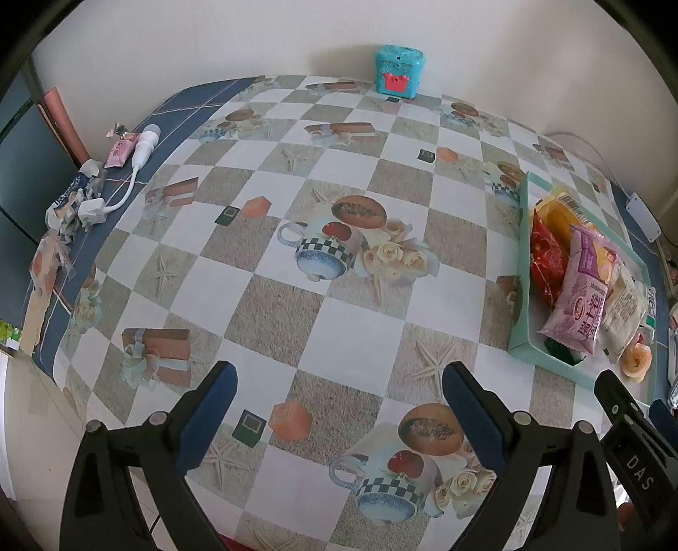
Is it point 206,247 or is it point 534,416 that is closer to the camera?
point 534,416

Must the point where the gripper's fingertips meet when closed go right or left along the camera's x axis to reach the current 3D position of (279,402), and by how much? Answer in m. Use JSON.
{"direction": "left", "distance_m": 0.043}

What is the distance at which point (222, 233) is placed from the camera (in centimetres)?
23.8

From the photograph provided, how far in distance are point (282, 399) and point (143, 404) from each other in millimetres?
135

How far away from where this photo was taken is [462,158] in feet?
0.922

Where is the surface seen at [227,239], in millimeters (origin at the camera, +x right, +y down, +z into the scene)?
(-108, -50, 235)

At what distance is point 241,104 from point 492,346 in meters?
0.524

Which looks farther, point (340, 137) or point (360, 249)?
point (340, 137)

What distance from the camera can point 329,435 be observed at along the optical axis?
6.47 inches

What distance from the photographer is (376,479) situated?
0.489ft

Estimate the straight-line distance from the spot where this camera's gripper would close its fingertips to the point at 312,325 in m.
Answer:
0.072

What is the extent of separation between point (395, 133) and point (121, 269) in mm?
388

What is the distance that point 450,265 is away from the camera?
0.218m

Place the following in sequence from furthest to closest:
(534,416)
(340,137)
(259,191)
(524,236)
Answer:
(340,137) > (259,191) > (524,236) > (534,416)

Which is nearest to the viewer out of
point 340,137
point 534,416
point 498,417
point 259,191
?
point 498,417

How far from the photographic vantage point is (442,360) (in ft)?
0.606

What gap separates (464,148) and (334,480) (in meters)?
0.404

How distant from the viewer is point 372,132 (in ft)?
0.989

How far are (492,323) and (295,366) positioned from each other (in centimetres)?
16.8

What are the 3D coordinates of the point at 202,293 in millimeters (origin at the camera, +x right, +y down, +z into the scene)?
(-122, 2, 212)

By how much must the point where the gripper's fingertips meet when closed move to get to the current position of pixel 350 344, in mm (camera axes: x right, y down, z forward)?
(10, 5, 62)

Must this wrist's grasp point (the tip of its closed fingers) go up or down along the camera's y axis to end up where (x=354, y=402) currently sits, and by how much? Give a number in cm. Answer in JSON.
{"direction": "down", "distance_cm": 4.5}

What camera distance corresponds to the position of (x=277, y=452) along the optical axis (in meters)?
0.158

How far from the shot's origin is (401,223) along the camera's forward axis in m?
0.238

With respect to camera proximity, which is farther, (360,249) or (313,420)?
(360,249)

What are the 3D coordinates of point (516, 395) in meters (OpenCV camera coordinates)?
(0.150, 0.088, 0.168)

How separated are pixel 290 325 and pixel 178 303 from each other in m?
0.112
